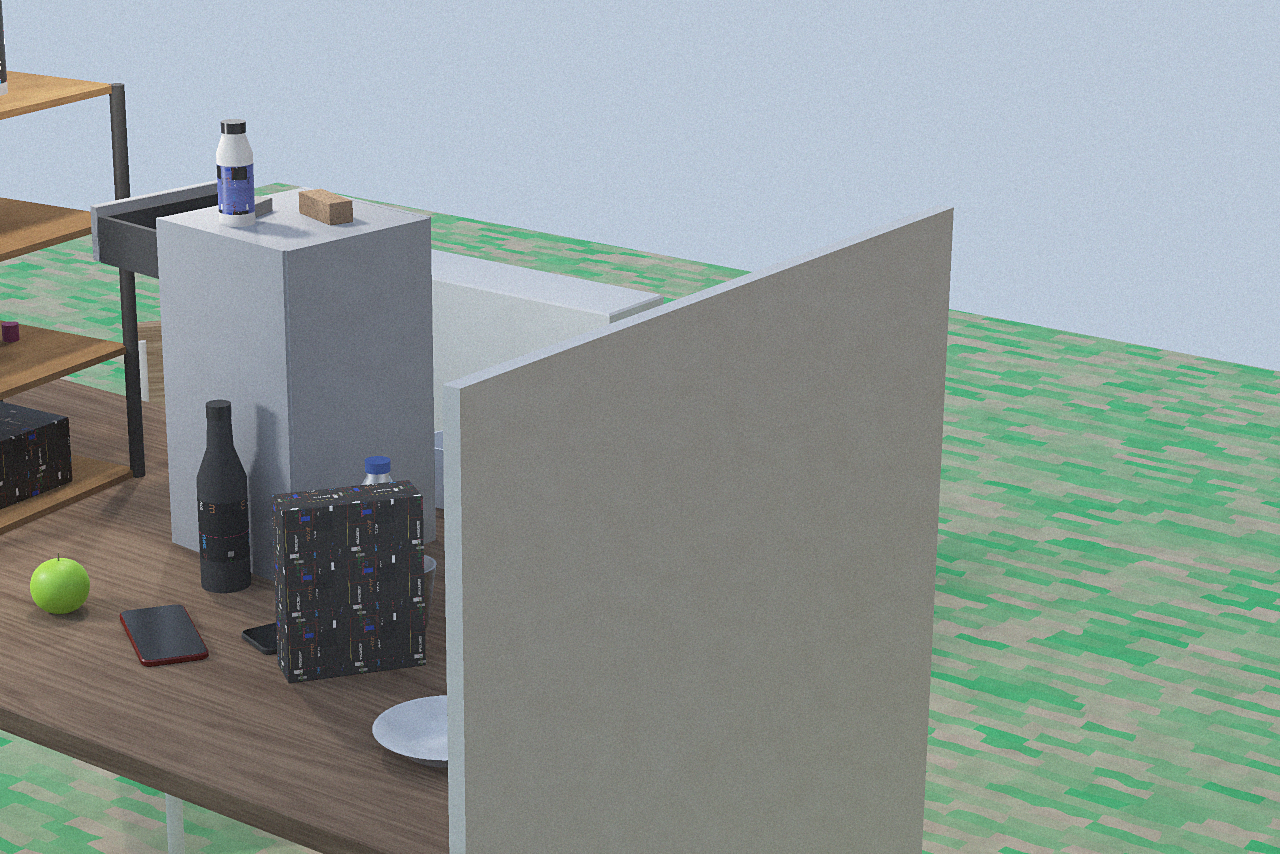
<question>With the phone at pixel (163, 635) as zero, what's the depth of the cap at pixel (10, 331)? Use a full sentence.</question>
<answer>The extra depth of the cap at pixel (10, 331) over the phone at pixel (163, 635) is 1.6 feet.</answer>
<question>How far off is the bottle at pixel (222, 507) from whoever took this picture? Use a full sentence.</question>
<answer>The scene depth at the bottle at pixel (222, 507) is 10.0 feet.</answer>
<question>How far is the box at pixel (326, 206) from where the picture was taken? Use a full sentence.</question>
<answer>Looking through the camera, the box at pixel (326, 206) is about 10.1 feet away.</answer>
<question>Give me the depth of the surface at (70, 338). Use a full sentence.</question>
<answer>The picture puts the surface at (70, 338) at a depth of 11.3 feet.</answer>
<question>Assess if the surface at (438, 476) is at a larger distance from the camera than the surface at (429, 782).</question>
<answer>yes</answer>
